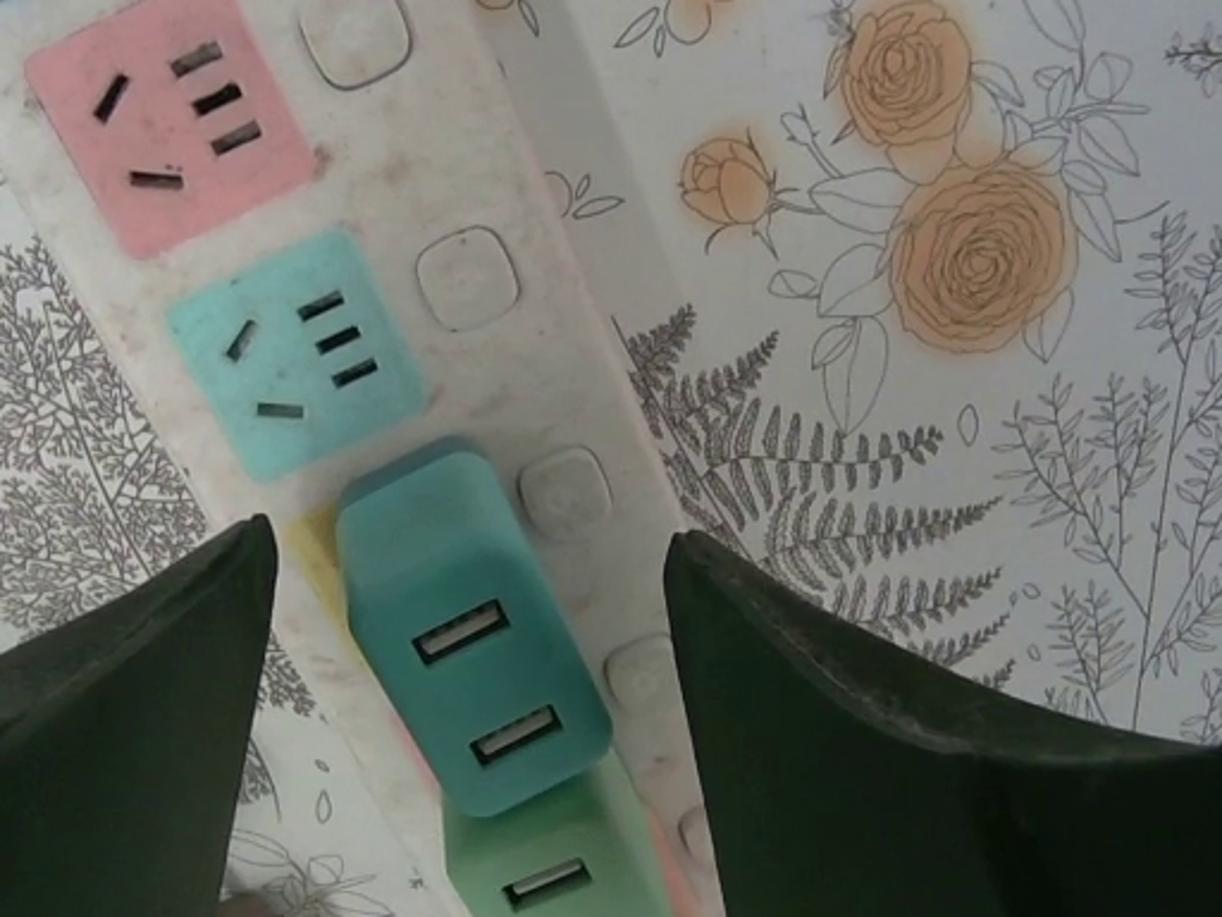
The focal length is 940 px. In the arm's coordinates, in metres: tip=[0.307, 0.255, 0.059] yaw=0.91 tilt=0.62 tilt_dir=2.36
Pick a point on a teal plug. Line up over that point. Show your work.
Teal plug: pixel (452, 657)
Spot straight below the gripper: (468, 546)
Error right in the picture ~ -0.004 m
Error up in the picture ~ -0.004 m
Picture right, in the arm's axes = (cos(yaw), sin(yaw)) = (cos(0.91), sin(0.91)) = (0.614, 0.790)
Picture up, in the arm's axes = (-sin(yaw), cos(yaw)) = (-0.790, 0.614)
Move = error right * picture right + error up * picture up = -0.004 * (0.614, 0.790) + (-0.004) * (-0.790, 0.614) = (0.001, -0.006) m
New position = tip + move = (0.307, 0.255) + (0.001, -0.006) = (0.308, 0.249) m
Length of the move = sqrt(0.001**2 + (-0.006)**2) = 0.006 m
Lined up already (within 0.02 m)? 0.006 < 0.02, so yes
